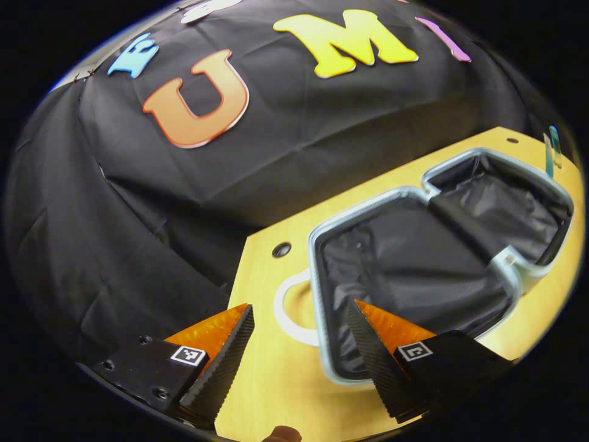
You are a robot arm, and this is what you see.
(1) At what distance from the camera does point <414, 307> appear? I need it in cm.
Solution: 16.8cm
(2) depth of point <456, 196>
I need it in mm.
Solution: 288mm
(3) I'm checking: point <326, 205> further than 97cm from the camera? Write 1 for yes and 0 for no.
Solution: 0
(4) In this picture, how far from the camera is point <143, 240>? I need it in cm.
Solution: 48.7cm
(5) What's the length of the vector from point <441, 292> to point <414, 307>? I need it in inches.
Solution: 1.5in
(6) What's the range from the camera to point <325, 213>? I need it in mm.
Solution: 487mm
